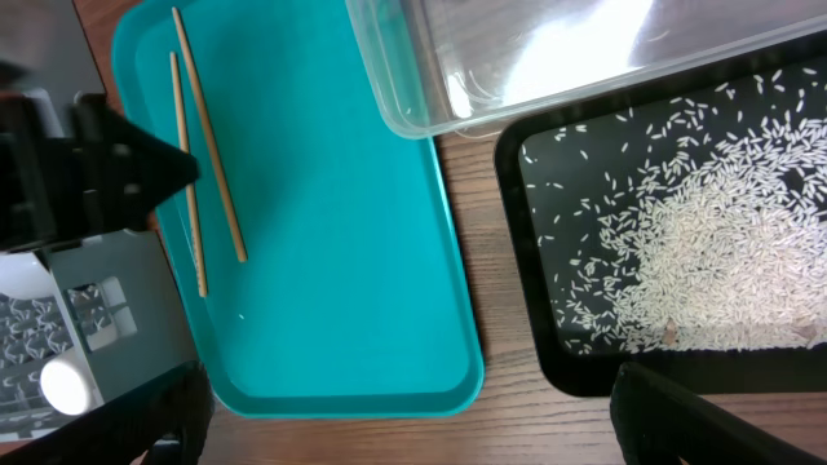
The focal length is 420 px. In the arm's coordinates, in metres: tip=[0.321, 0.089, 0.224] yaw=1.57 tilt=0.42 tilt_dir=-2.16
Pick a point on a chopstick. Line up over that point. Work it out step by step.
Chopstick: at (225, 199)
Where the gripper would land: (519, 221)
Gap right in the image ~ -0.274 m
Gap up in the image ~ 0.001 m
Image right, in the arm's axes = (cos(yaw), sin(yaw)) = (cos(1.57), sin(1.57)) = (0.001, 1.000)
Image up, in the arm's axes = (-sin(yaw), cos(yaw)) = (-1.000, 0.001)
Move = gap right * image right + gap up * image up = -0.274 * (0.001, 1.000) + 0.001 * (-1.000, 0.001) = (-0.001, -0.274) m
Target = tip + move = (0.321, 0.089) + (-0.001, -0.274) = (0.320, -0.185) m
Length of the move = sqrt((-0.001)**2 + (-0.274)**2) = 0.274 m
Lined up already (within 0.02 m)? 0.274 >= 0.02, so no
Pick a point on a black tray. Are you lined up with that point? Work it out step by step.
Black tray: at (779, 370)
Where the gripper would land: (519, 221)
Gap right in the image ~ 0.161 m
Gap up in the image ~ -0.080 m
Image right, in the arm's axes = (cos(yaw), sin(yaw)) = (cos(1.57), sin(1.57)) = (0.001, 1.000)
Image up, in the arm's axes = (-sin(yaw), cos(yaw)) = (-1.000, 0.001)
Move = gap right * image right + gap up * image up = 0.161 * (0.001, 1.000) + (-0.080) * (-1.000, 0.001) = (0.080, 0.161) m
Target = tip + move = (0.321, 0.089) + (0.080, 0.161) = (0.401, 0.250) m
Length of the move = sqrt(0.080**2 + 0.161**2) = 0.180 m
Lined up (within 0.02 m)? 0.180 >= 0.02, so no
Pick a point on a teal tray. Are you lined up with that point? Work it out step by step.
Teal tray: at (331, 322)
Where the gripper would land: (519, 221)
Gap right in the image ~ -0.163 m
Gap up in the image ~ -0.107 m
Image right, in the arm's axes = (cos(yaw), sin(yaw)) = (cos(1.57), sin(1.57)) = (0.001, 1.000)
Image up, in the arm's axes = (-sin(yaw), cos(yaw)) = (-1.000, 0.001)
Move = gap right * image right + gap up * image up = -0.163 * (0.001, 1.000) + (-0.107) * (-1.000, 0.001) = (0.107, -0.163) m
Target = tip + move = (0.321, 0.089) + (0.107, -0.163) = (0.428, -0.074) m
Length of the move = sqrt(0.107**2 + (-0.163)**2) = 0.195 m
Lined up (within 0.02 m)? 0.195 >= 0.02, so no
